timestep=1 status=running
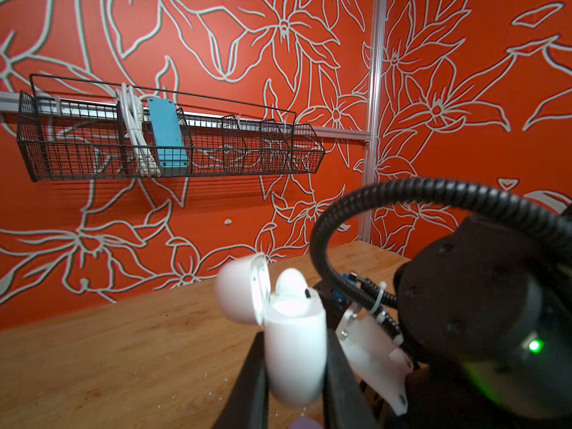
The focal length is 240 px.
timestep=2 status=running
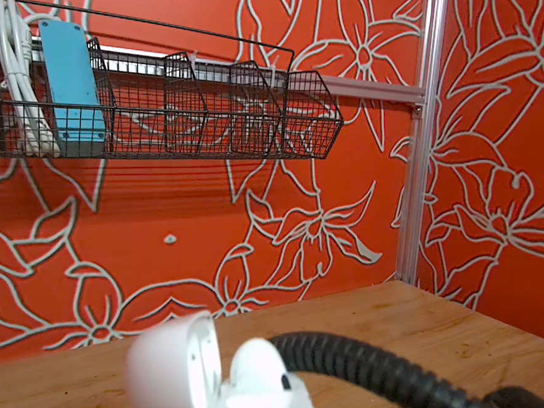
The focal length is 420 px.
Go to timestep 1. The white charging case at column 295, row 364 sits 70 mm from the camera.
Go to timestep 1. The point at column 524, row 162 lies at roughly 584 mm from the camera.
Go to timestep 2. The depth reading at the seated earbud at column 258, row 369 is 81 mm.
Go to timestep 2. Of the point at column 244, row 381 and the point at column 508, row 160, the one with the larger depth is the point at column 508, row 160.
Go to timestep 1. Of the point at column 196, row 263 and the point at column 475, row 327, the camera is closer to the point at column 475, row 327.
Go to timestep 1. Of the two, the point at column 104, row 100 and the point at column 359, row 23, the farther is the point at column 359, row 23.
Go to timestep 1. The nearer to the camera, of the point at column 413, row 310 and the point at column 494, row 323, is the point at column 494, row 323.
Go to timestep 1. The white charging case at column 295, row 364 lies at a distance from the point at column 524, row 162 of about 807 mm.
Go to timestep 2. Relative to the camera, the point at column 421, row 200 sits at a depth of 991 mm.
